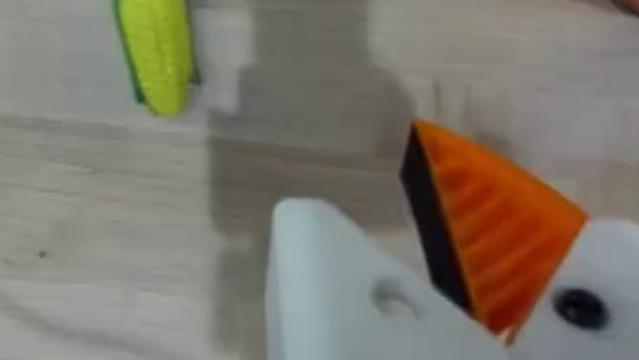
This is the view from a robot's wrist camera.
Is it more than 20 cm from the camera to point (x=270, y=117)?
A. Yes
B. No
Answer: A.
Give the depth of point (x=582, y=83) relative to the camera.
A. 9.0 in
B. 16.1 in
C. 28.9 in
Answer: B.
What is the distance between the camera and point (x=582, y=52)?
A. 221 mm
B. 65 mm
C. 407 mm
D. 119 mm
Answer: C.
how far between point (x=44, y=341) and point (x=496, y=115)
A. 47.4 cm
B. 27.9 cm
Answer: B.
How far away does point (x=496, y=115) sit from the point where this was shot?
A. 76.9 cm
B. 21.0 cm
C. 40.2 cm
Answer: C.
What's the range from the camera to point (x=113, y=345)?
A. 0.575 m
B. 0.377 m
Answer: B.
